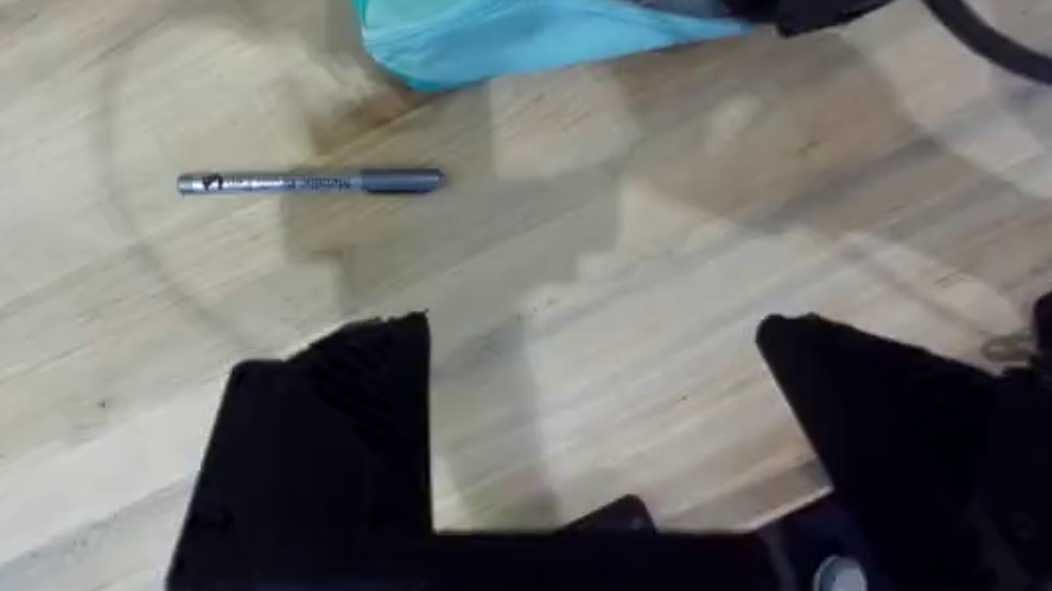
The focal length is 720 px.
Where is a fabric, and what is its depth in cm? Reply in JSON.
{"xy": [467, 22], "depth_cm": 30.8}
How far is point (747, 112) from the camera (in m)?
0.427
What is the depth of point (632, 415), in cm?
46.8
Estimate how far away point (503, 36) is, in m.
0.327
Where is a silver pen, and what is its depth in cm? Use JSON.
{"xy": [395, 181], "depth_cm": 40.1}
